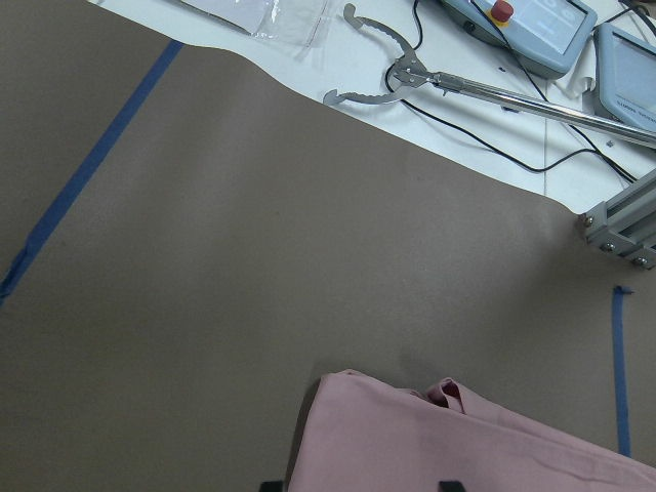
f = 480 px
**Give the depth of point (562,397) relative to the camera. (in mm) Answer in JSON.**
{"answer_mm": 328}

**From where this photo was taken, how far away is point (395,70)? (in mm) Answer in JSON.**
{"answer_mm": 584}

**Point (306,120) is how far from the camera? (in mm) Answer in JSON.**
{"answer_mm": 375}

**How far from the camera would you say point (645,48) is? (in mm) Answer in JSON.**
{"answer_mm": 764}

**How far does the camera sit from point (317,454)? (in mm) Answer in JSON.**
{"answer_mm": 263}

